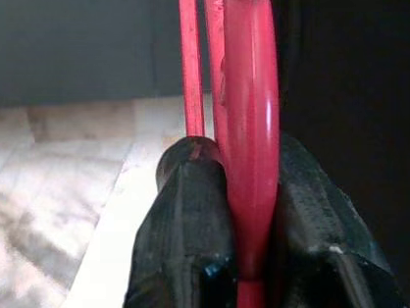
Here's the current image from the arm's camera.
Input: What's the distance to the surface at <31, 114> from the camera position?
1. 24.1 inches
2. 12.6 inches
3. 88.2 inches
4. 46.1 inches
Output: 4
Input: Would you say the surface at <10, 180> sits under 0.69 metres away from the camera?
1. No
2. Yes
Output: 1
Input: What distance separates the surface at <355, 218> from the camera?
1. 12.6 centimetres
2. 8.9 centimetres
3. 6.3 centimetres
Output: 3
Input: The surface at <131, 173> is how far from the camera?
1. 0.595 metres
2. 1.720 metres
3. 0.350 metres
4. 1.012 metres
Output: 4
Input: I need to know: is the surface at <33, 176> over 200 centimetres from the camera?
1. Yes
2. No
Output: 2
